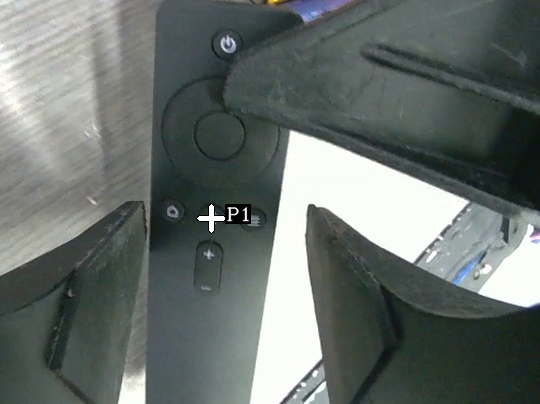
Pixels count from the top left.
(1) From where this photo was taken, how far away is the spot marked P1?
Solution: 13.7 cm
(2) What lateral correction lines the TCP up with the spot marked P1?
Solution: left 0.3 cm
